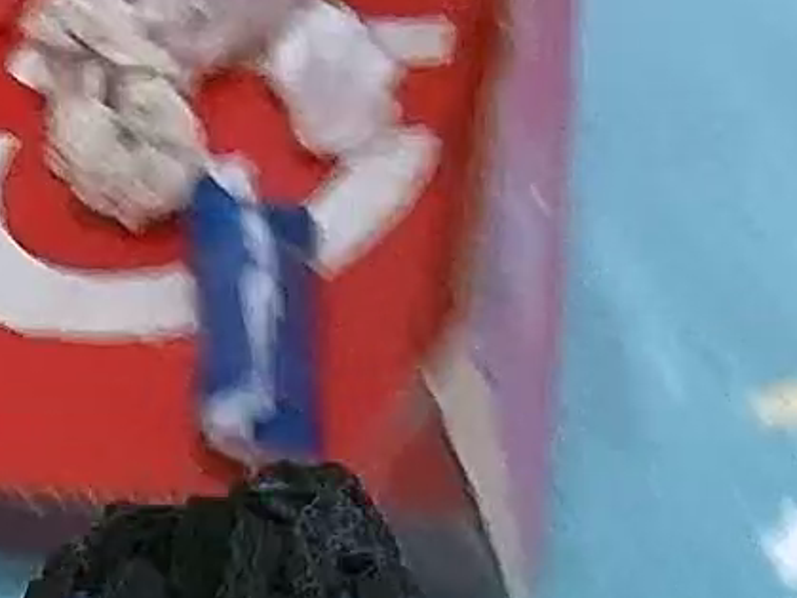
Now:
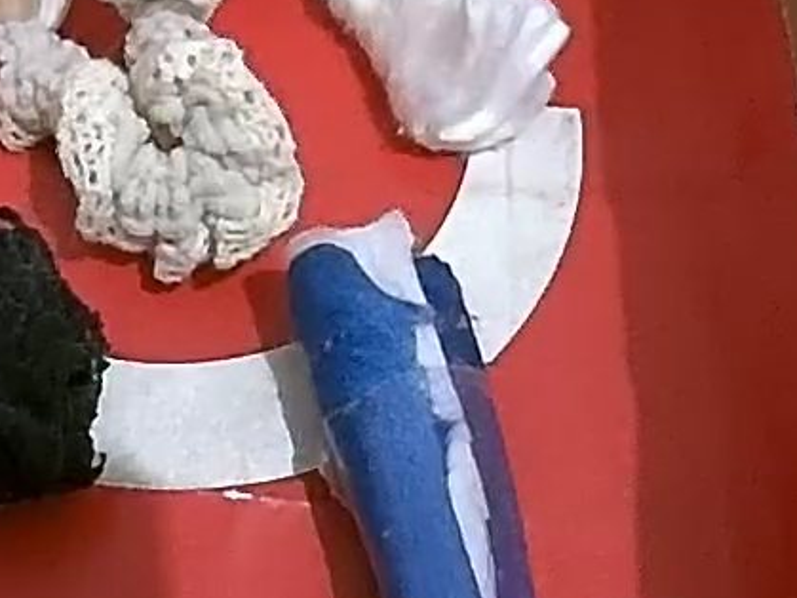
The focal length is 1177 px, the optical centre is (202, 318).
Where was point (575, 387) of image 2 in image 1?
[385, 277]
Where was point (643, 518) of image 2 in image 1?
[416, 344]
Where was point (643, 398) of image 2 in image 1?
[432, 280]
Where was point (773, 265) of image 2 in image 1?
hidden
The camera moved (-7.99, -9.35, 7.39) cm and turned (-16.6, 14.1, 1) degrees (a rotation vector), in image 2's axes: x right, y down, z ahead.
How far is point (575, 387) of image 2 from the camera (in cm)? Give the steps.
Same point in image 1: (385, 277)
Lens distortion: too large to triangulate
Depth by eye ≈ 17.2 cm
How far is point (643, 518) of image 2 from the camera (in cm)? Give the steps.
Same point in image 1: (416, 344)
Lens distortion: too large to triangulate
Depth by eye ≈ 16.1 cm
